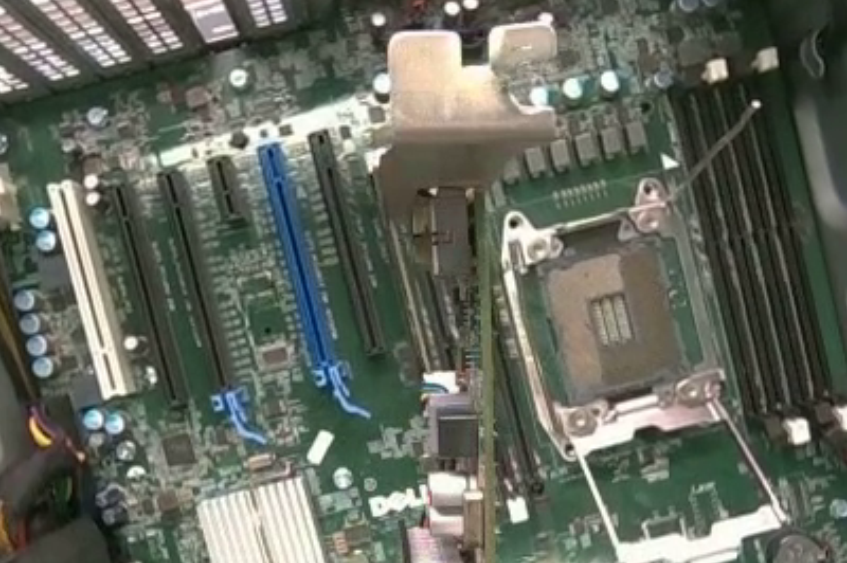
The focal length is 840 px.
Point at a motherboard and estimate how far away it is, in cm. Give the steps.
Pixel: (244, 331)
Edges: (79, 418), (816, 232)
Span in the image = sqrt((816 - 79)^2 + (418 - 232)^2) = 760 px
Actual span ≈ 30.5 cm
Distance from the camera = focal length * actual span / span in the image = 840 * 30.5 / 760 = 33.7 cm
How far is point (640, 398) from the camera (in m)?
0.334
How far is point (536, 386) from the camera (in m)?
0.335
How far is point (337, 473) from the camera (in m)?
0.336
